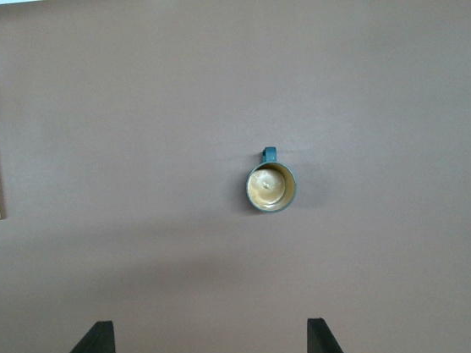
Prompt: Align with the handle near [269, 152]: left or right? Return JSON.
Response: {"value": "right"}

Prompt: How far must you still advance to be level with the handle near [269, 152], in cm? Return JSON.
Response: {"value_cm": 42.9}

